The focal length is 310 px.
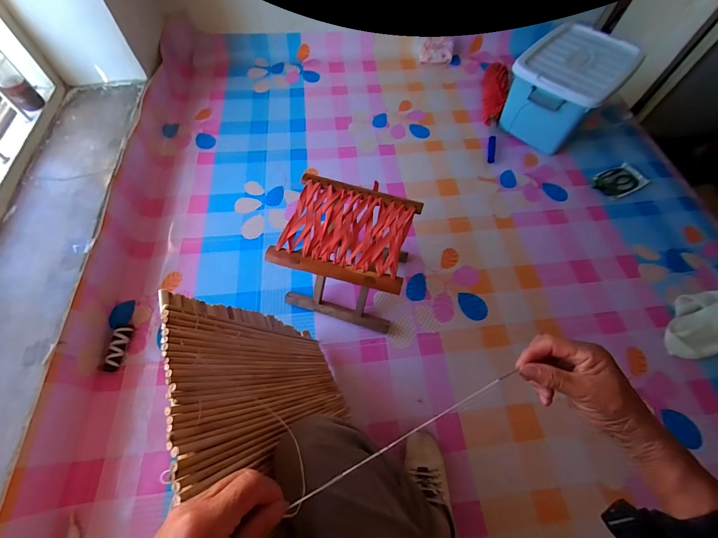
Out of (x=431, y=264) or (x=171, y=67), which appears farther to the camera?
(x=171, y=67)

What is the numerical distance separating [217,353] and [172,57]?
1.23 m

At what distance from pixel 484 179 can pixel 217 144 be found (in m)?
0.91

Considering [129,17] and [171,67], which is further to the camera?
[171,67]

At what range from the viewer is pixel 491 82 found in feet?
3.81

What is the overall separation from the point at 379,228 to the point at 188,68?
108.4cm

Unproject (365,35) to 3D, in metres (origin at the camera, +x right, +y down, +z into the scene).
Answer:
(0.025, -0.923, 1.238)

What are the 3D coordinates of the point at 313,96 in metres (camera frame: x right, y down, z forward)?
(-0.172, -0.654, 1.191)

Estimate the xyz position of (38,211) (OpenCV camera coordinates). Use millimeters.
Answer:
(-786, -141, 767)

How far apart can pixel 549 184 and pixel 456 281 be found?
0.50 m

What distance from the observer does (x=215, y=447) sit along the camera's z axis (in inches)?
12.81

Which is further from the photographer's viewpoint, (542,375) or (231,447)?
(231,447)

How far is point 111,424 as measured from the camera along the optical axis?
2.312ft

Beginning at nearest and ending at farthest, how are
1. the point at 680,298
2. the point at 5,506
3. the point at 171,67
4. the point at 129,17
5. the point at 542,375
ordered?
the point at 542,375 < the point at 5,506 < the point at 680,298 < the point at 129,17 < the point at 171,67

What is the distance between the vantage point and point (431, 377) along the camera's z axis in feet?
2.51

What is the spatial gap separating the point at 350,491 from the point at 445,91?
1.30 metres

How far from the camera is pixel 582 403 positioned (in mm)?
285

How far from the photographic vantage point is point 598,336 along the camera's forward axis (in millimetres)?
777

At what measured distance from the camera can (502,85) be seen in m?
1.14

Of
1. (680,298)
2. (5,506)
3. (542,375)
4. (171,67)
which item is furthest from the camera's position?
(171,67)

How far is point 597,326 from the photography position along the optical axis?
0.80 m

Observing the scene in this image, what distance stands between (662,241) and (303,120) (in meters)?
1.20

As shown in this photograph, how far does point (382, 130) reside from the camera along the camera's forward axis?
1136mm
